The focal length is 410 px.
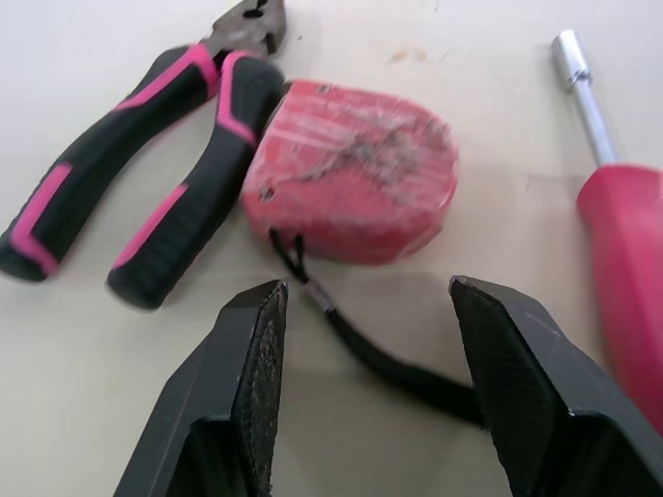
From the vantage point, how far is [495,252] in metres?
0.111

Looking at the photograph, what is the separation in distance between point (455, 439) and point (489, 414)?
1.5cm

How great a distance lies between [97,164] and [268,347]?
7.8cm

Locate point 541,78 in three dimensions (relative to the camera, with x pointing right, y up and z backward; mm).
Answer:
(77, 64, -152)

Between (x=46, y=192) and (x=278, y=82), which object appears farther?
(x=278, y=82)

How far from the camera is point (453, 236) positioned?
0.376 feet

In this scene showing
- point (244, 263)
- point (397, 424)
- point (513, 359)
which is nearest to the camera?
point (513, 359)

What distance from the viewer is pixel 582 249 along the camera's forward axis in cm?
11.0

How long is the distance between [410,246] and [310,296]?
2.9 centimetres

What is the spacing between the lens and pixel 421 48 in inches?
6.55

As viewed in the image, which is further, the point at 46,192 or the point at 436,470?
the point at 46,192

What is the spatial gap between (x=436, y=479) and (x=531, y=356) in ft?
0.117

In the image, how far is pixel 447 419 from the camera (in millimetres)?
88

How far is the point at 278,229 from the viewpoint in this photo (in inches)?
4.07

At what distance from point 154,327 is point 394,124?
8.4 centimetres

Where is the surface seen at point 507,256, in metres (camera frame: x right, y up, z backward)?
(0.046, -0.002, -0.110)

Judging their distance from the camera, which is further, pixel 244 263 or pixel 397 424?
pixel 244 263

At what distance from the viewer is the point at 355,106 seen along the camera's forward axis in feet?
0.394

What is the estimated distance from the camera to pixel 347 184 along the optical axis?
105mm

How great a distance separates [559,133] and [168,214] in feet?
0.404

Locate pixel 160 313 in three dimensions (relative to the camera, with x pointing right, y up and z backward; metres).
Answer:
(-0.044, -0.016, -0.102)

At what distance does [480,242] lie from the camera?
113 mm

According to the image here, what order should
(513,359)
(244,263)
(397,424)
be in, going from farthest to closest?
(244,263), (397,424), (513,359)
